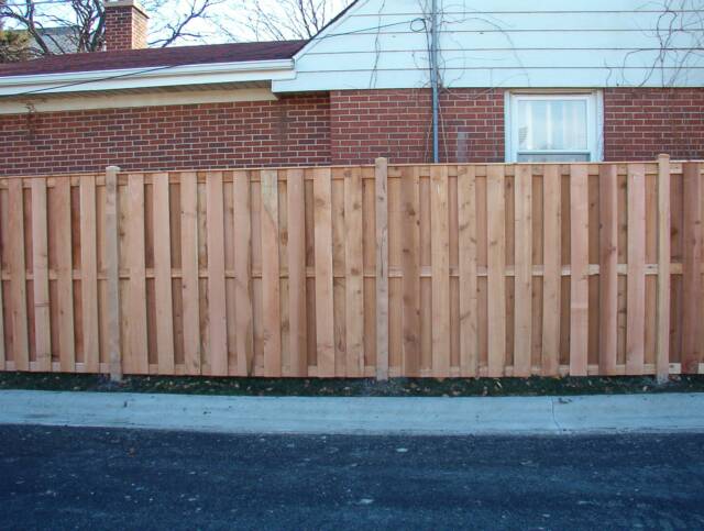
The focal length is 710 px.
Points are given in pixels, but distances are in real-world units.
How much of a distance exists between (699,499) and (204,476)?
327cm

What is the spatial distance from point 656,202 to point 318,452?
13.5 feet

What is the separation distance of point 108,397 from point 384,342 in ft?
8.99

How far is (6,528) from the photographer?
4148 millimetres

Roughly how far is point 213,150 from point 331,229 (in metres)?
2.98

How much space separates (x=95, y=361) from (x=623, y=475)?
512 cm

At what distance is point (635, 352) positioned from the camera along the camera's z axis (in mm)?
6914

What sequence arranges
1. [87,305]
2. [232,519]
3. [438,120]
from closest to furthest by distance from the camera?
[232,519]
[87,305]
[438,120]

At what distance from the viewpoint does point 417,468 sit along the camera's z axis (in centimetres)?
512

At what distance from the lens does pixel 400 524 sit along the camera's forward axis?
415 centimetres

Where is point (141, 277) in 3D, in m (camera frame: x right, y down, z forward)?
(-2.14, 0.12, 7.21)

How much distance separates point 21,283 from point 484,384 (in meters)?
4.88

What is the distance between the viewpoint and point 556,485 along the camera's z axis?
4.74m

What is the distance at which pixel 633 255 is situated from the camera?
6910 millimetres

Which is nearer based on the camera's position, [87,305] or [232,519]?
[232,519]

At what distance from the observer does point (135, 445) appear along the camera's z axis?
19.0 feet

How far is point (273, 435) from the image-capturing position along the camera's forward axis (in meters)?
6.03

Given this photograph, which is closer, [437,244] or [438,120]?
[437,244]

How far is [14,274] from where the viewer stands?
742 cm

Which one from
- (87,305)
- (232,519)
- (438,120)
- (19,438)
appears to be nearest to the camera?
(232,519)

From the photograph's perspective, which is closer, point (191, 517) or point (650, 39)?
point (191, 517)

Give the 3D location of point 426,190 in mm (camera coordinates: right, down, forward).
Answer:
(734, -739, 7008)

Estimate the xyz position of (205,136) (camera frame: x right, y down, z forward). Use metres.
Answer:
(-1.92, -1.68, 9.28)
